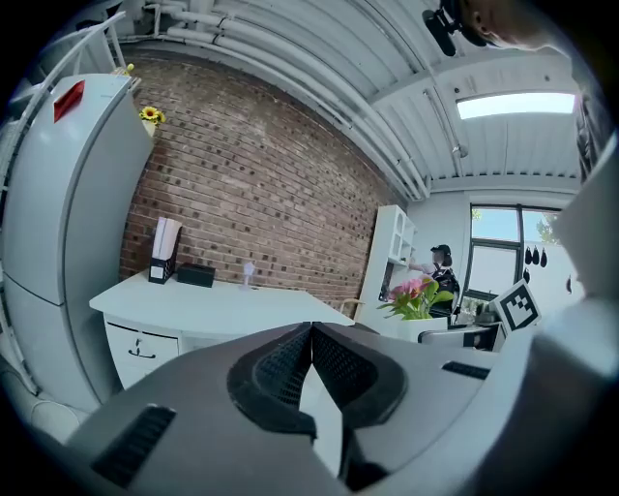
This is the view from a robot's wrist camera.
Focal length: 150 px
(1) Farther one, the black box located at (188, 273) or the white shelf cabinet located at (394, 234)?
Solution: the white shelf cabinet
